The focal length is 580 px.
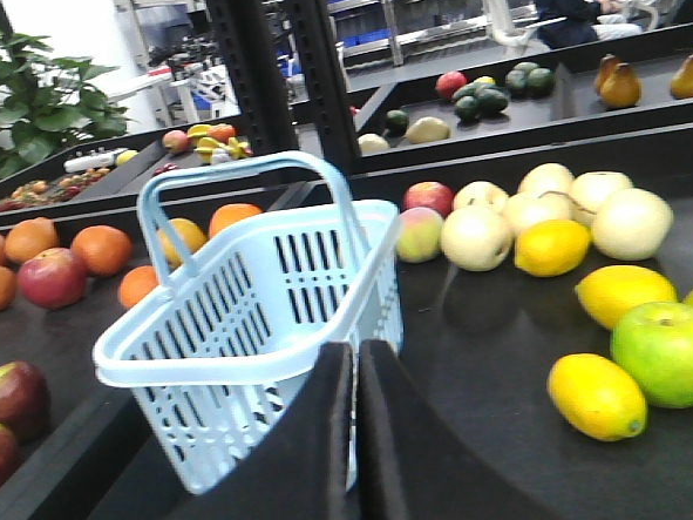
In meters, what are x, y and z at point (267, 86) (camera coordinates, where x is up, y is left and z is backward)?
(0.306, 0.139, -1.016)

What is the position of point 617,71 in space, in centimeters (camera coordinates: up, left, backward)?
(38.1, -54.5, -116.0)

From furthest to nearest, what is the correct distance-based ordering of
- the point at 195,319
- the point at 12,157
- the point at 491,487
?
the point at 12,157 → the point at 195,319 → the point at 491,487

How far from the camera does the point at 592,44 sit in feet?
4.963

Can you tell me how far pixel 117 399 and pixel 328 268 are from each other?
246 mm

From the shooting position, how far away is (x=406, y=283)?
0.751 meters

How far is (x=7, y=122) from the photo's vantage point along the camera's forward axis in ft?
8.832

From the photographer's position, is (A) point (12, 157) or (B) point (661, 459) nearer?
(B) point (661, 459)

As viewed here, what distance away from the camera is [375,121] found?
1.400m

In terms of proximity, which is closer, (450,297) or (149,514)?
(149,514)

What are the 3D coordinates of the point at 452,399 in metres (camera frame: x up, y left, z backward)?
(-0.126, -0.095, -0.531)

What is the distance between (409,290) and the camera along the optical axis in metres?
0.731

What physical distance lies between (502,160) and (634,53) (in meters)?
0.875

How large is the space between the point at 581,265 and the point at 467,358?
0.208m

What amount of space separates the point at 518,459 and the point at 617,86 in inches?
38.02

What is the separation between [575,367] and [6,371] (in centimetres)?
55.0

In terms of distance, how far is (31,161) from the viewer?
104.08 inches

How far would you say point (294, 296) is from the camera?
664 mm

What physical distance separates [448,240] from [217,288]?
0.952 ft

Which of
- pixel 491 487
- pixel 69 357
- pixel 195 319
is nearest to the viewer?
pixel 491 487

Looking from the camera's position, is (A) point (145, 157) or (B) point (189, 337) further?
(A) point (145, 157)

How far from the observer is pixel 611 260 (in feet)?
2.207

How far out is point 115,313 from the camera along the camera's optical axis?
876 millimetres
